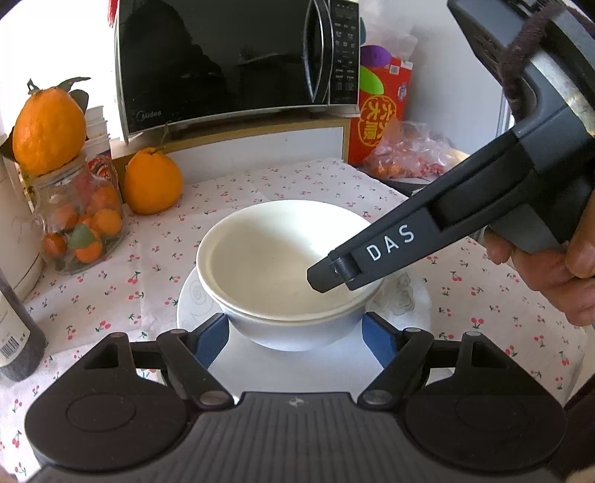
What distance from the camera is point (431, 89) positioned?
27.44 inches

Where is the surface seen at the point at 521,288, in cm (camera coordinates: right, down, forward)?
(26.2, 4.2, 24.0)

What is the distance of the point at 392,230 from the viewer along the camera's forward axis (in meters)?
0.079

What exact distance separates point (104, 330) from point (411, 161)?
0.737 metres

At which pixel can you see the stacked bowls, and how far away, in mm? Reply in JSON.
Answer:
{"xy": [282, 260], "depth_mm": 194}

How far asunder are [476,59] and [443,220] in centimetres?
84.9

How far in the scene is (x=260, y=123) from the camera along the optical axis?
512 millimetres

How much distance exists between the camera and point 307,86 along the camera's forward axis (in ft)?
1.475

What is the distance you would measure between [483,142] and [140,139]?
0.875 meters

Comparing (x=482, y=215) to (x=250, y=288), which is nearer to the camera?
(x=482, y=215)

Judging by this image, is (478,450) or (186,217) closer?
(478,450)

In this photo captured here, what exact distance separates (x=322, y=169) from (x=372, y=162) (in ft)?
0.935

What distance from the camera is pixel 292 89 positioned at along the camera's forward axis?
1.444 ft

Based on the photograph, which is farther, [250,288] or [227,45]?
[227,45]

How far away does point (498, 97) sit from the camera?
0.518 meters

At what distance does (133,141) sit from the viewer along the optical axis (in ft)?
1.440

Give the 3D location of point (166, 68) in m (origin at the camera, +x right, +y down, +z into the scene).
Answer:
(-0.197, -0.281, 0.318)

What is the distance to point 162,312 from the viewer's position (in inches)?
8.77
